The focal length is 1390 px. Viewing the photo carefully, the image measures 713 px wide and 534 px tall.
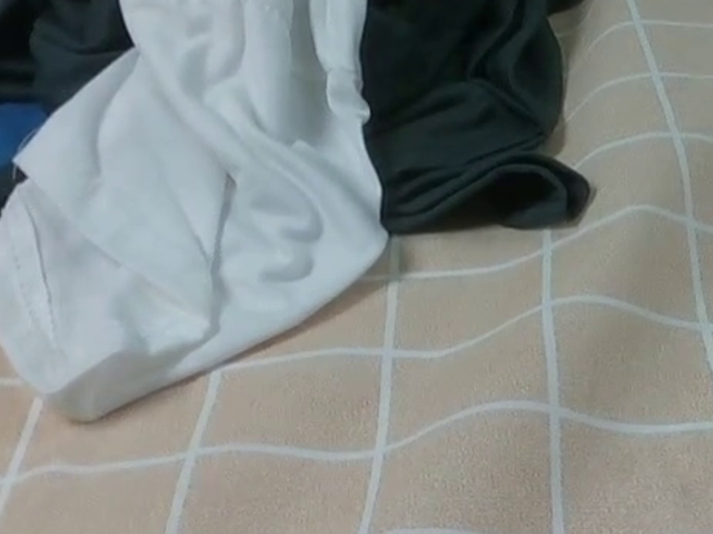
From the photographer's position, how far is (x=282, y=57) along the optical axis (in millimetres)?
457

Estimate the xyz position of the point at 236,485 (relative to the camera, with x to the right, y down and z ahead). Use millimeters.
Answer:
(-31, 56, 365)

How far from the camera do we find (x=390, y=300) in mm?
420

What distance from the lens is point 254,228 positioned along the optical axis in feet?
1.40

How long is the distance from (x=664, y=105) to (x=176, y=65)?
0.562 feet

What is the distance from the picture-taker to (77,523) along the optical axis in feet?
1.19

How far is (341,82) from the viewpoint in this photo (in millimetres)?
462

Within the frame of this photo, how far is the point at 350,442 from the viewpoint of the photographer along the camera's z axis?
0.37 metres

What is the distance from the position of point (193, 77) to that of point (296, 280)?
79 mm

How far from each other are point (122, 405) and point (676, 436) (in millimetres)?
154

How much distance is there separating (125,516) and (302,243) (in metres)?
0.10

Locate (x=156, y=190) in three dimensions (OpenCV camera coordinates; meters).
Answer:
(-0.061, -0.024, 0.437)

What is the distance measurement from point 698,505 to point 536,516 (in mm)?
40

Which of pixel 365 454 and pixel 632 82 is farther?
pixel 632 82

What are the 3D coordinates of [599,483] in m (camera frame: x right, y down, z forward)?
(0.061, 0.055, 0.346)

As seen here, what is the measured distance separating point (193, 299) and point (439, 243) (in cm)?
8.1

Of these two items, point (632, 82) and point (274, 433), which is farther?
point (632, 82)

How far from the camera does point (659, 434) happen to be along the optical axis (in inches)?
14.07

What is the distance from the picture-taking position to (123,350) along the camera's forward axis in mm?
393

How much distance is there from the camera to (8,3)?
492mm
